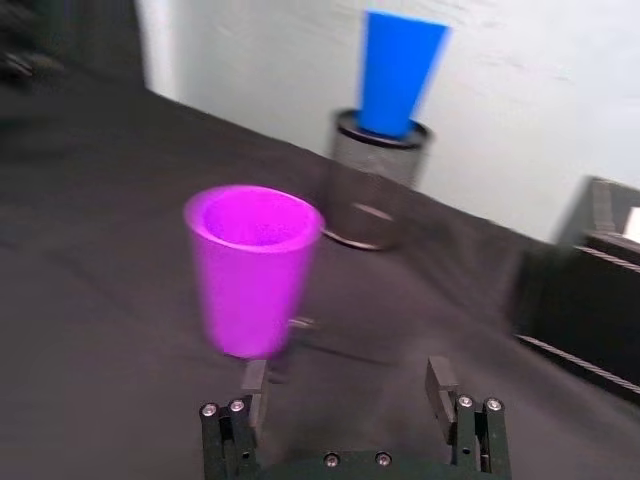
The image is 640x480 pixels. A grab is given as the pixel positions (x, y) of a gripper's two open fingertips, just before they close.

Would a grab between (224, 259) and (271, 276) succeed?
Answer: No

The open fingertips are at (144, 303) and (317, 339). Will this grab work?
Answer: No

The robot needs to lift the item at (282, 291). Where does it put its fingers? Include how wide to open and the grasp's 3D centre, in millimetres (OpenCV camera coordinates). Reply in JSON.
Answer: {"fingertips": [[174, 255], [330, 267]], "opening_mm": 83, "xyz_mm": [-35, 12, 213]}

